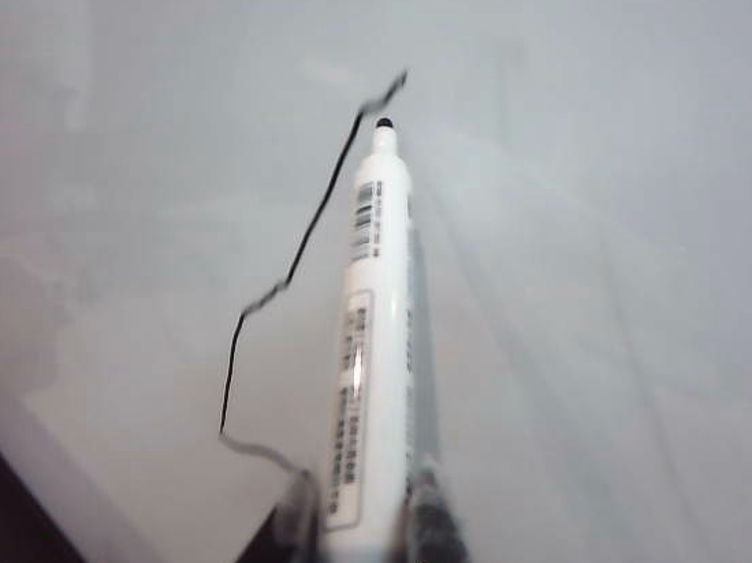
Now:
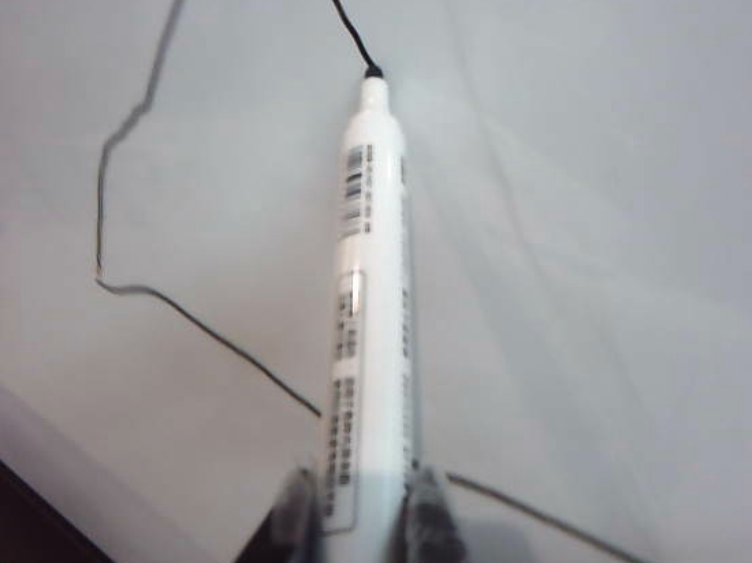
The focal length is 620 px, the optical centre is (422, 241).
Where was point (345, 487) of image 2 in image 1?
moved
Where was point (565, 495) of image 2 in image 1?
out of view
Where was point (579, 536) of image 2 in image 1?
out of view
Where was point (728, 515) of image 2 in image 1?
out of view
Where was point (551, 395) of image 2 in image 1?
out of view
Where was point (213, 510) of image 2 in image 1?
out of view
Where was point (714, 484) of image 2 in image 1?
out of view
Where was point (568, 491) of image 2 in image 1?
out of view
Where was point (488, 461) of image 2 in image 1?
out of view
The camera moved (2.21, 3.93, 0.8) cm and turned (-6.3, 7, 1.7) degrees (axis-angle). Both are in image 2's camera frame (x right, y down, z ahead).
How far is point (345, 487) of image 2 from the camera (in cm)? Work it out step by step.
Same point in image 1: it moved, so can't triangulate
Estimated depth: about 9.2 cm
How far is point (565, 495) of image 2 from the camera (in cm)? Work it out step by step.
Same point in image 1: out of view, so can't triangulate
Estimated depth: about 17.3 cm
